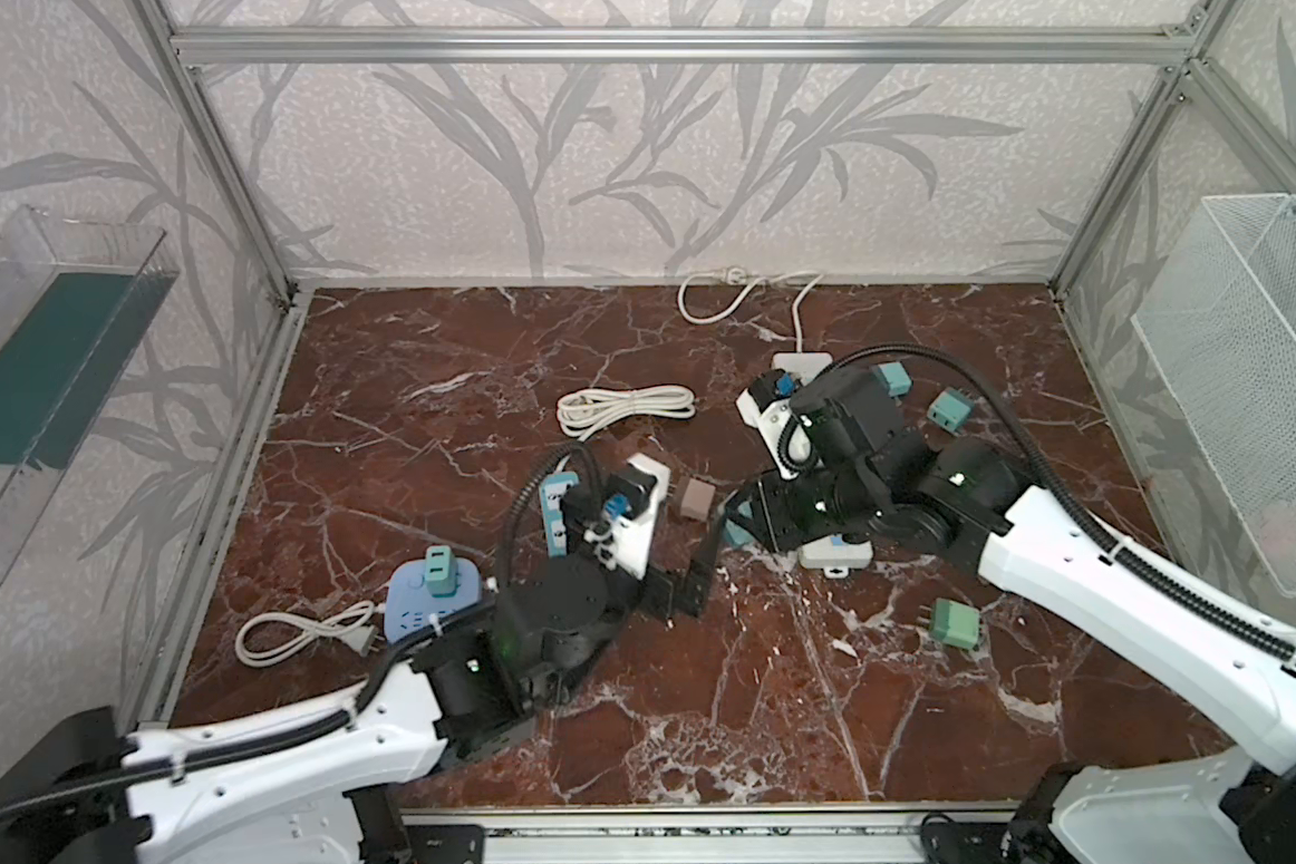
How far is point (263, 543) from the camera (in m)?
0.980
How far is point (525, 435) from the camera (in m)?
1.078
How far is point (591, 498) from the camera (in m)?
0.693
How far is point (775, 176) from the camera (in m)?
1.156
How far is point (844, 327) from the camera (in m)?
1.203
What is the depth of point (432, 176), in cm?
114.3
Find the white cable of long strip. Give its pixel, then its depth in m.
(815, 277), 1.256 m
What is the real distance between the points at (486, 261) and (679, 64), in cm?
43.8
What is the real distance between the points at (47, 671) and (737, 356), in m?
0.860
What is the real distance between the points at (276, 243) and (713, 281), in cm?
65.9
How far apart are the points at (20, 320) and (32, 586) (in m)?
0.255
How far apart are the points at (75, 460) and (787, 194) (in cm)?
89.9
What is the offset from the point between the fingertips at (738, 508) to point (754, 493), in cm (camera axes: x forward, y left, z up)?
-10.1, -0.1, 3.2
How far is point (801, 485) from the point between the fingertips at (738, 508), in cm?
11.9
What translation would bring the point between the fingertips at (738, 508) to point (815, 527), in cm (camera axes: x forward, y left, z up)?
-11.0, -5.0, 0.5
